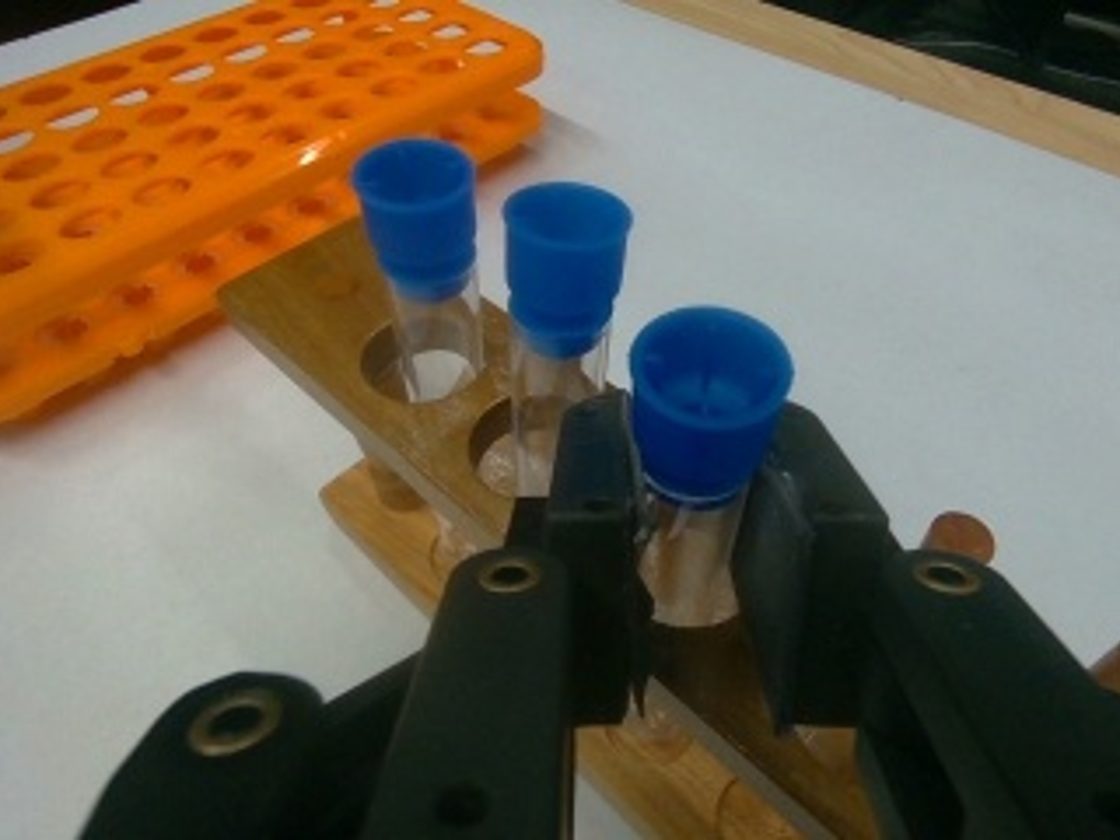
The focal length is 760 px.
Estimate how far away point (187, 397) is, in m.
0.25
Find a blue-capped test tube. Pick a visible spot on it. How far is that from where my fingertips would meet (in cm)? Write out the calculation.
Where the fingertips would meet: at (667, 463), depth: about 11.2 cm
Blue-capped test tube: at (708, 358), depth: about 8.0 cm
Ahead = object depth - fingertip depth = 8.0 - 11.2 = -3.2 cm
Right of the fingertips: about 0.2 cm
Down from the fingertips: about -1.3 cm
Total distance = sqrt(ahead^2 + right^2 + down^2) = sqrt((-3.2)^2 + 0.2^2 + (-1.3)^2) = 3.5 cm
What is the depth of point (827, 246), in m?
0.29
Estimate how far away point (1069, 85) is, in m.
1.65
